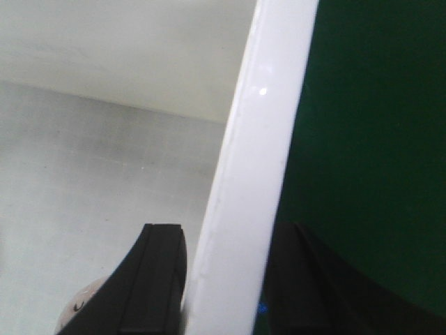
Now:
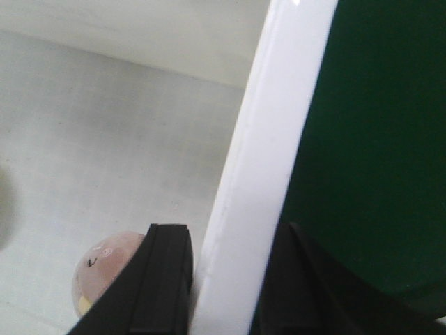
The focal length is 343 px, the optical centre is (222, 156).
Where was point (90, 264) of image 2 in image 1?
[75, 310]
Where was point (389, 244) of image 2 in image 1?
[394, 276]
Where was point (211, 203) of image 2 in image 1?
hidden
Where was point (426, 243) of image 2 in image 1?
[433, 272]
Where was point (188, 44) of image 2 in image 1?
[177, 73]
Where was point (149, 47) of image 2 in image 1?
[138, 81]
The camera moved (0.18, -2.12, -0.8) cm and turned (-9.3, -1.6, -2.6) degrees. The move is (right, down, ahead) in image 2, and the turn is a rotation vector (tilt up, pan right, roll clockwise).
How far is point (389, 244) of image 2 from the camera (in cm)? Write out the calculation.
Same point in image 1: (394, 276)
Lens distortion: small
Without the rotation = (394, 276) rotated by (9.3, 1.6, 2.6) degrees = (394, 225)
Parallax in y = 225 - 244 = -19 px
Pixels from centre = 225 - 156 = 69 px
Depth = (focal length * move down - pixels from centre * move ahead) / parallax = (343 * (-2.12) - 69 * (-0.8)) / (-19) = (-727.16 - (-55.2)) / (-19) = -671.96 / (-19) = 35.4 cm
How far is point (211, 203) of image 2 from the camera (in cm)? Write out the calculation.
Same point in image 1: hidden, so can't triangulate
Depth by eye: about 32.6 cm
